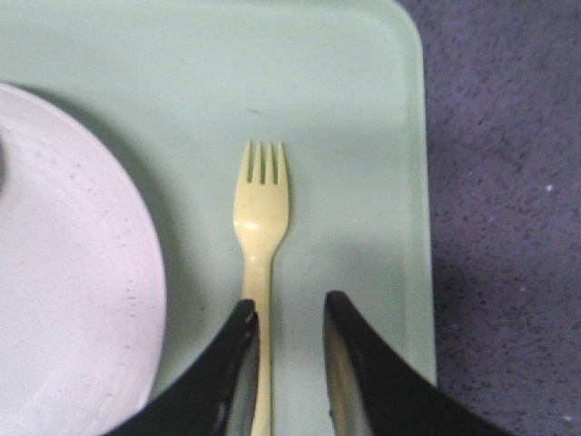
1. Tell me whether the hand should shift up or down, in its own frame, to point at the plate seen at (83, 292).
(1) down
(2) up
(1) down
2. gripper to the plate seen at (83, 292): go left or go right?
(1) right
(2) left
(2) left
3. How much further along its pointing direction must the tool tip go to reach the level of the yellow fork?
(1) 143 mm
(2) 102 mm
(2) 102 mm
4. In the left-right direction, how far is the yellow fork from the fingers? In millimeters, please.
17 mm to the left
